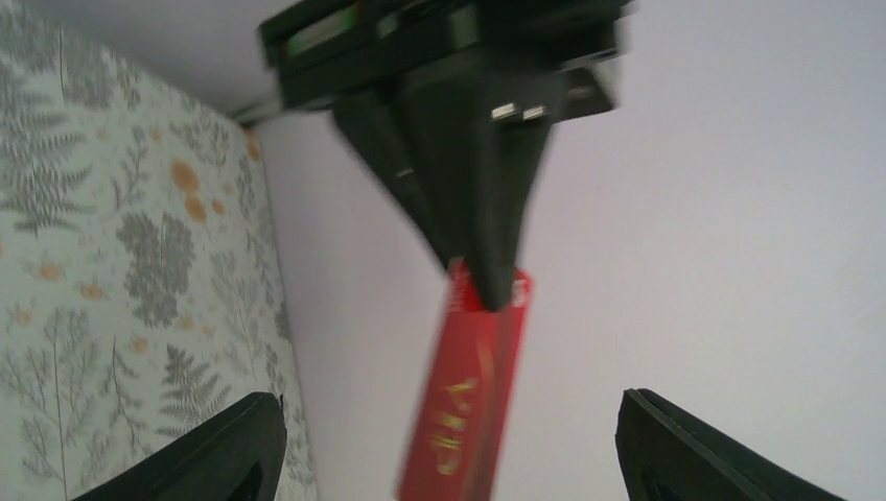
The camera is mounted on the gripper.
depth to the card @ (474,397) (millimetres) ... 131
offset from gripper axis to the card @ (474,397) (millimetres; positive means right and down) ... (+6, +22)
